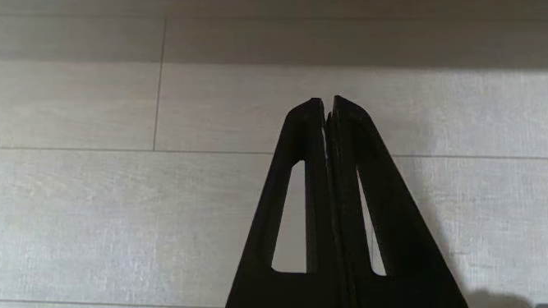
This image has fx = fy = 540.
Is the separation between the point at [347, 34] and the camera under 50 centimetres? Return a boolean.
false
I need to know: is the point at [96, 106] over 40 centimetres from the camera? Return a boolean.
true
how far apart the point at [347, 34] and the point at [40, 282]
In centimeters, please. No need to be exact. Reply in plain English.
The segment joining the point at [347, 34] and the point at [40, 282] has a length of 52 centimetres.
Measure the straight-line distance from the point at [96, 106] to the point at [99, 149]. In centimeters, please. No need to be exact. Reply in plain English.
Measured in 3D, the distance from the point at [96, 106] to the point at [99, 149] is 6 centimetres.
